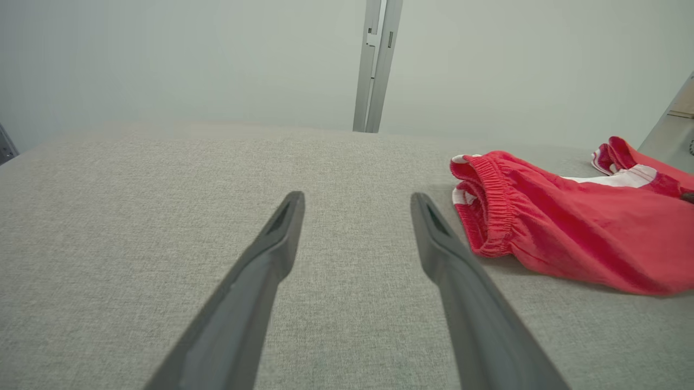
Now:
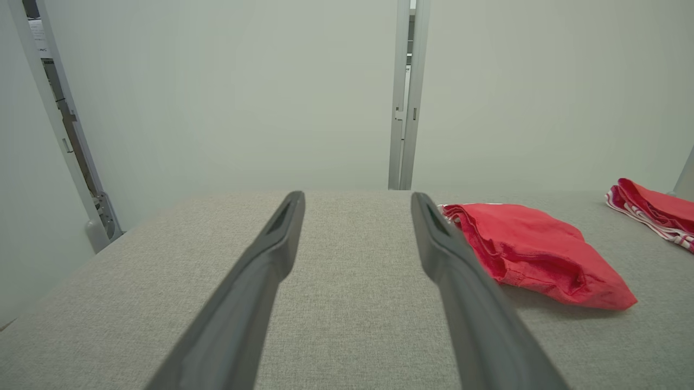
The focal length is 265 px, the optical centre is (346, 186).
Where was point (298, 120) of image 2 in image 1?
[243, 34]
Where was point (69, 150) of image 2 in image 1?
out of view
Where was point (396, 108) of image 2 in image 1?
[368, 30]
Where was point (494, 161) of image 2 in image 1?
[471, 107]
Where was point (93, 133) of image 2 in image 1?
out of view
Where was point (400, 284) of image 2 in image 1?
[355, 262]
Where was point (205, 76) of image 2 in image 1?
out of view
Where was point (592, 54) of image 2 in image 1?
out of view
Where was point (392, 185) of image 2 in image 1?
[359, 122]
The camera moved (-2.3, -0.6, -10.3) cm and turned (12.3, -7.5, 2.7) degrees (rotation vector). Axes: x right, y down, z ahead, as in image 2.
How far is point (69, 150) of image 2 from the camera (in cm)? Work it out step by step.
In image 1: out of view, so can't triangulate
Estimated depth ≈ 63.1 cm
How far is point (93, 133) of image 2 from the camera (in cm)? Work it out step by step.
In image 1: out of view, so can't triangulate
Estimated depth ≈ 82.1 cm
